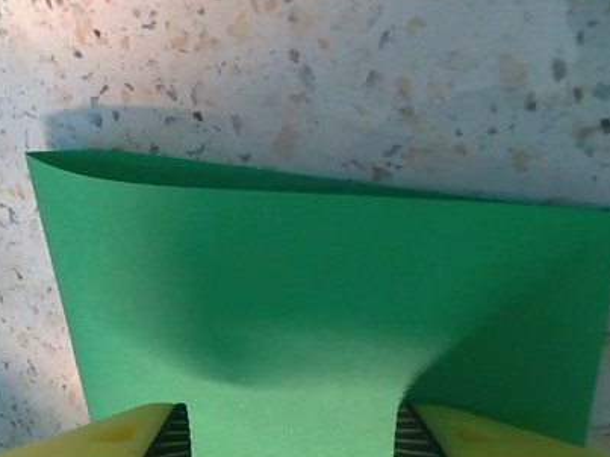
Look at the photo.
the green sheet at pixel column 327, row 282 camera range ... 0.087m.
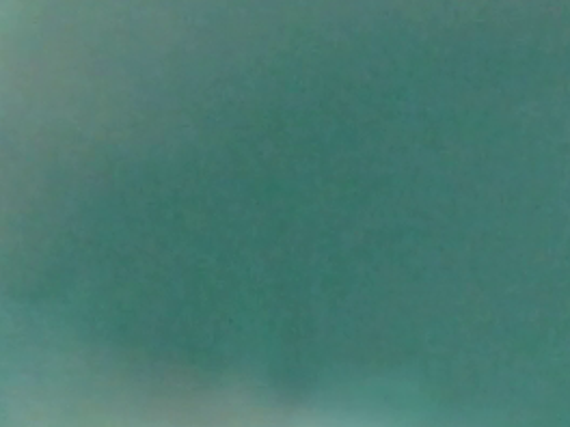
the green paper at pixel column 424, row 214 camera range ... 0.080m.
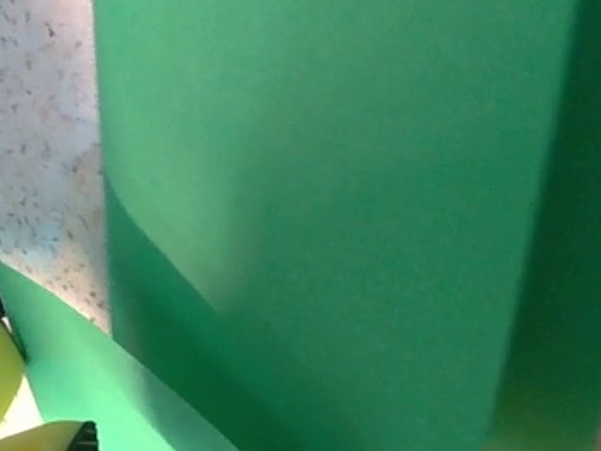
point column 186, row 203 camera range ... 0.111m.
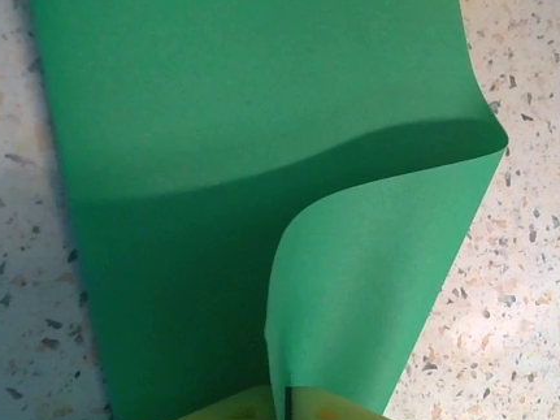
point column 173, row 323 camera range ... 0.088m.
